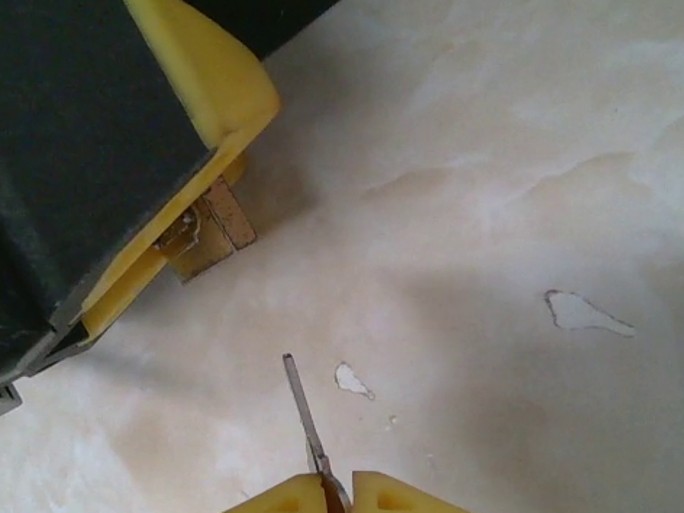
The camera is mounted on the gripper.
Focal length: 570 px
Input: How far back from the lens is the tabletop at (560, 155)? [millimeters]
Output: 115 mm
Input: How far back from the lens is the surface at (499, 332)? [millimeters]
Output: 114 mm
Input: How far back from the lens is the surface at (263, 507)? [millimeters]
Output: 76 mm
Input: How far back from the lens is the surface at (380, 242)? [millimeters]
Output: 135 mm
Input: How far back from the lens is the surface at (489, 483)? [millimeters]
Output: 109 mm
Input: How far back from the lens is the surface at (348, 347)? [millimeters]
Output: 134 mm
